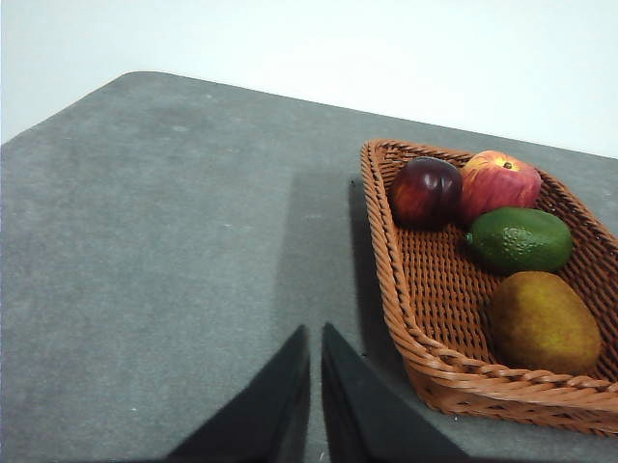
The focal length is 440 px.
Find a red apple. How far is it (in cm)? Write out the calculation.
Pixel: (498, 180)
Endpoints: (462, 191), (536, 171)
Span in the image = √((536 - 462)² + (191 - 171)²) = 77 px
Actual span ≈ 6.4 cm
Distance = focal length · actual span / span in the image = 440 · 6.4 / 77 = 36.6 cm
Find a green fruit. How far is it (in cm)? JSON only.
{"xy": [514, 240], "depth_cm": 33.3}
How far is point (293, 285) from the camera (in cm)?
31.3
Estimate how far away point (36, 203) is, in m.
0.338
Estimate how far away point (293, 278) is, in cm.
32.1
